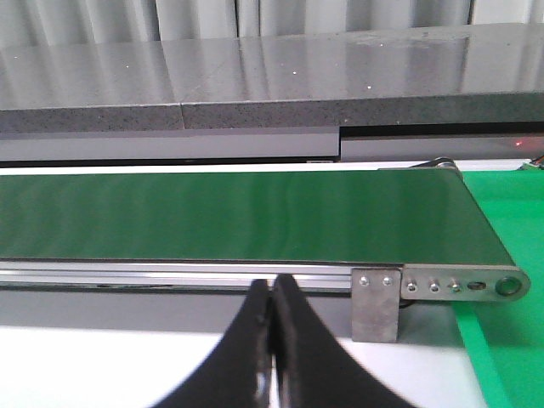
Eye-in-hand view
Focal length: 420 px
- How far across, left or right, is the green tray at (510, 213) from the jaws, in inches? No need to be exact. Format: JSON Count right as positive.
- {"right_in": 10}
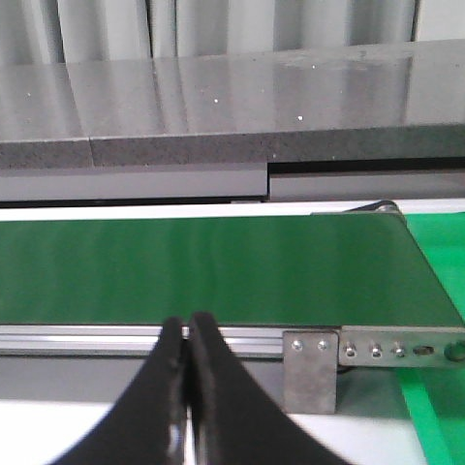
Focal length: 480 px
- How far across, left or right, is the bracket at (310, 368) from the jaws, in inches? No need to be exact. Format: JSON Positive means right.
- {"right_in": 3}
